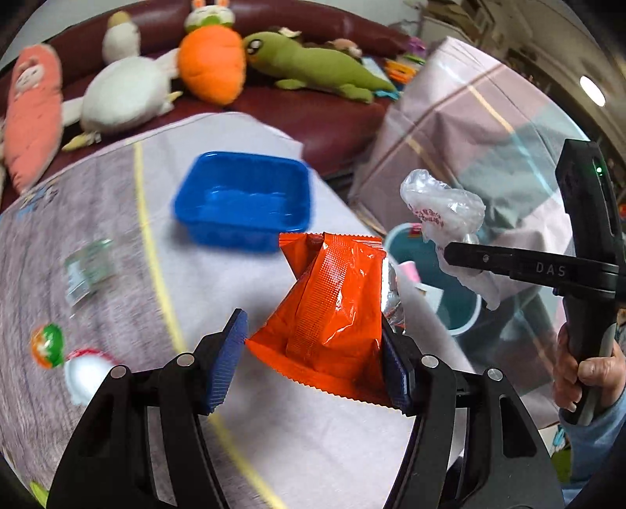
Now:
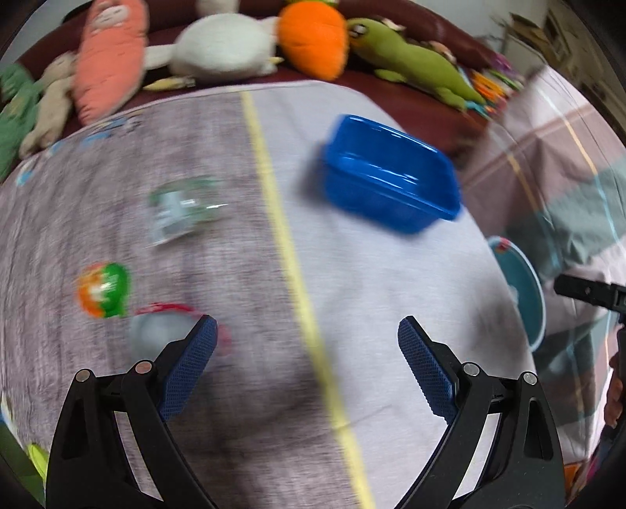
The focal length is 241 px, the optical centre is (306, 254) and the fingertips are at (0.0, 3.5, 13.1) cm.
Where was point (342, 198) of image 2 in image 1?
[201, 237]
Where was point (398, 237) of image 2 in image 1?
[259, 259]
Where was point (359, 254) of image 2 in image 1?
[221, 284]
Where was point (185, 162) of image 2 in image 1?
[88, 227]
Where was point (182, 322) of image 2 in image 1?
[97, 362]
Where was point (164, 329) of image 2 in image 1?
[88, 370]
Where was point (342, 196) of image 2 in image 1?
[200, 235]
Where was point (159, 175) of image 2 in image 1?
[71, 243]
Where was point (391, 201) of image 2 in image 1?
[234, 231]
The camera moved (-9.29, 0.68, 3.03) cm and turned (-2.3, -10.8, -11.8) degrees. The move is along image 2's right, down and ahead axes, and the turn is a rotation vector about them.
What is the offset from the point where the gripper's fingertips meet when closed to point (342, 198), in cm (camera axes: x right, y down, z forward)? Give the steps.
Same point in image 1: (201, 237)
Lens distortion: too large to triangulate
Depth ≈ 22.1 cm
Right of the camera ≈ 3.4 cm
Down from the camera ≈ -5.3 cm
Offset = (right, down, depth) - fingertips = (3.4, -5.3, 22.1) - (0.0, 3.5, 13.1) = (3.4, -8.8, 9.0) cm
Between the fingers? no
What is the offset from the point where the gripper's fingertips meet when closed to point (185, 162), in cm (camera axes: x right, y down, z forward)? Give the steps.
Same point in image 1: (88, 227)
Lens distortion: too large to triangulate
Depth ≈ 24.2 cm
Right of the camera ≈ -14.2 cm
Down from the camera ≈ -10.8 cm
Offset = (right, down, depth) - fingertips = (-14.2, -10.8, 24.2) - (0.0, 3.5, 13.1) = (-14.2, -14.3, 11.1) cm
Between the fingers? no
